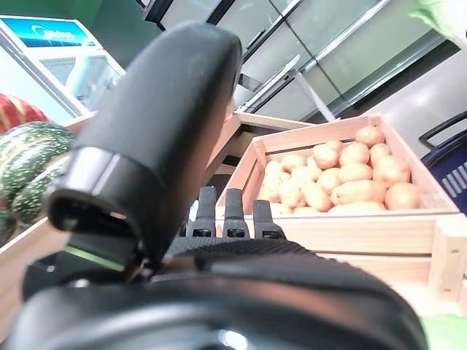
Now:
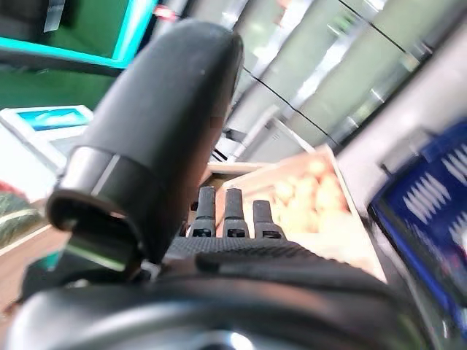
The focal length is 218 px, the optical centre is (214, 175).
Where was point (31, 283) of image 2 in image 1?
on the gripper
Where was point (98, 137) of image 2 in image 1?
on the gripper
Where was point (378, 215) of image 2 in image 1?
hidden
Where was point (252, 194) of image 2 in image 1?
[284, 152]
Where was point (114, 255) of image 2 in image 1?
on the gripper
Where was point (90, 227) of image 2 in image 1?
on the gripper
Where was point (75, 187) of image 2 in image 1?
on the gripper
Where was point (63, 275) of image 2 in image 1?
on the gripper
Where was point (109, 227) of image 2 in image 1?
on the gripper
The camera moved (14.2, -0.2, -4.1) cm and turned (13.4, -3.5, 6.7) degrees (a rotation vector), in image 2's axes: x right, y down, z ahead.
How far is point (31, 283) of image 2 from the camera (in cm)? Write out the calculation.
Same point in image 1: it moves with the camera, so can't triangulate
Depth ≈ 5.0 cm
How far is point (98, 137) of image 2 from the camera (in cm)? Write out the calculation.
Same point in image 1: it moves with the camera, so can't triangulate
Depth ≈ 5.7 cm
